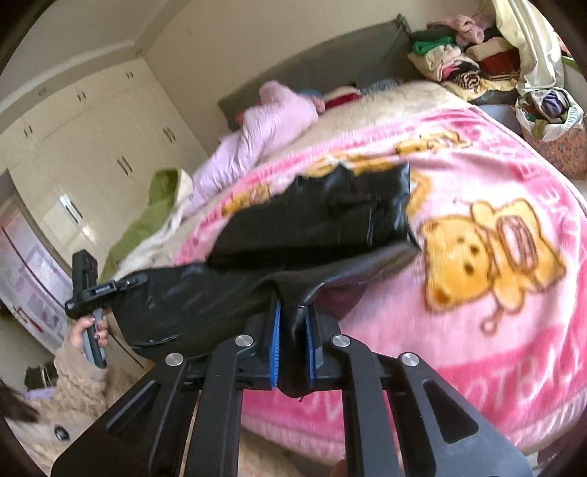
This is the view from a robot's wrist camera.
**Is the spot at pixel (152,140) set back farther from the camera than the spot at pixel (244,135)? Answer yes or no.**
yes

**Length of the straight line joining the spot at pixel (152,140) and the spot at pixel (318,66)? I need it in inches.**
81.1 inches

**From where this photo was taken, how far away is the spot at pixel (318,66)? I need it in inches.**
62.1 inches

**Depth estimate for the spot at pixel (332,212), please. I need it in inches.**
14.8 inches

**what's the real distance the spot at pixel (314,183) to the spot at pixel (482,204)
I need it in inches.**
14.9 inches

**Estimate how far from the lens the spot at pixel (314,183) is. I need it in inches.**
21.0 inches

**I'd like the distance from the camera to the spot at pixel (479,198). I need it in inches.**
10.1 inches

